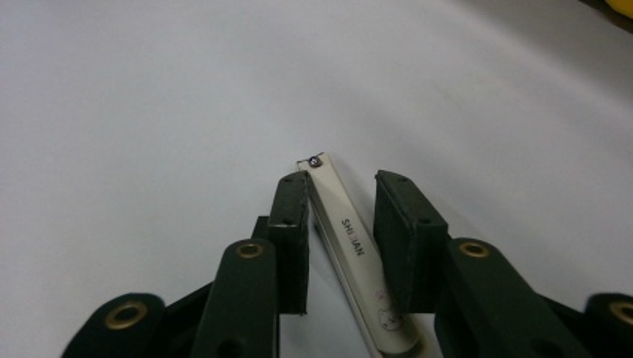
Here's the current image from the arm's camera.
Operator: What's the straight distance from the nail clipper near x=351, y=249 over to the spot at pixel x=260, y=185, in centimeters?
Robot: Approximately 4.6 cm.
Operator: Tell me how far into the scene the spot at pixel x=315, y=199 sits, measured from the camera. (Unit: centimeters)
Robot: Approximately 9.5 cm.
Operator: Depth order question: does the spot at pixel x=390, y=299 come after the spot at pixel x=102, y=72 going away from the camera?
Robot: No.
Operator: Depth estimate for the nail clipper near x=351, y=249, please. (Unit: centimeters)
Robot: Approximately 8.5 cm.
Operator: Check if the spot at pixel x=566, y=124 is closer to camera than the spot at pixel x=330, y=309.
Robot: No.
Operator: Can you tell how far the spot at pixel x=608, y=258 is from the camera, in centimeters?
Robot: Approximately 9.9 cm.
Operator: Is the spot at pixel x=260, y=185 nearer than 20 cm to the camera or not?
Robot: Yes.
Operator: Please determine how far apart the spot at pixel x=390, y=299 and the spot at pixel x=566, y=124 are. (Unit: centimeters)
Robot: Approximately 10.4 cm.
